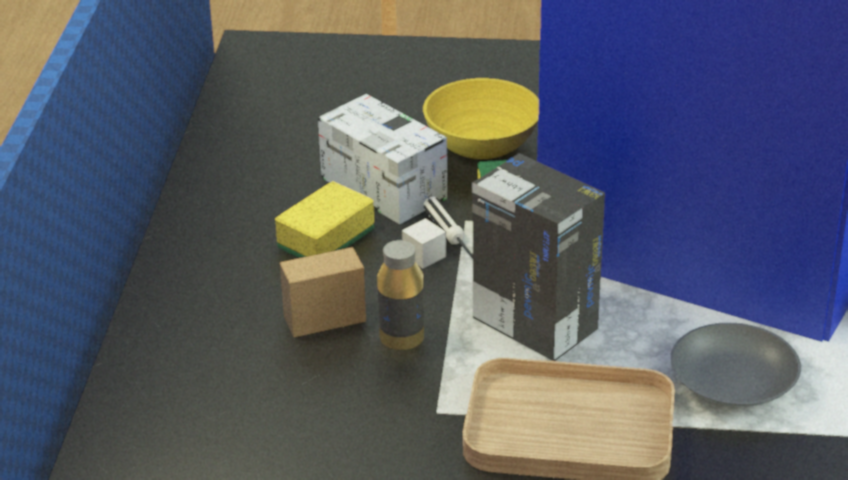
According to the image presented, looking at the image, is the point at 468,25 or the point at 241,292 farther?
the point at 468,25

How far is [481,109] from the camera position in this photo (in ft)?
6.858

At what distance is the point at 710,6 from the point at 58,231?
629mm

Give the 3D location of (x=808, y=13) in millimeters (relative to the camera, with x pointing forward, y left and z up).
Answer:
(1577, -334, 197)

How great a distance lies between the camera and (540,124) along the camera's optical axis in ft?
5.865

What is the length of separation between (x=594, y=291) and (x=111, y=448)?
1.566ft

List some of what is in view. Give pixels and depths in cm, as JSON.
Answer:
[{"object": "tray", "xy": [569, 420], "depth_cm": 166.2}, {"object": "bowl", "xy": [482, 116], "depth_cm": 208.9}]

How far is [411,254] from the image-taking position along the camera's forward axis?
1710mm

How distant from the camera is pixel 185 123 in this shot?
85.84 inches

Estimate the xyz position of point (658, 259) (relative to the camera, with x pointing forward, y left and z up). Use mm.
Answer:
(1799, -232, -19)

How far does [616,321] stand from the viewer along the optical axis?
178.7cm

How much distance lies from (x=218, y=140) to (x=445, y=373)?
19.57 inches

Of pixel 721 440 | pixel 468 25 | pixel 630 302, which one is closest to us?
pixel 721 440

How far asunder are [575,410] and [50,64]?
1.906 feet

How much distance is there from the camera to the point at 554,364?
1.704 meters

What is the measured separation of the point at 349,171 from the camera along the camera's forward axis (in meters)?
1.962

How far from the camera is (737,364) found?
5.652 feet

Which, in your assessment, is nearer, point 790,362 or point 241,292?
point 790,362
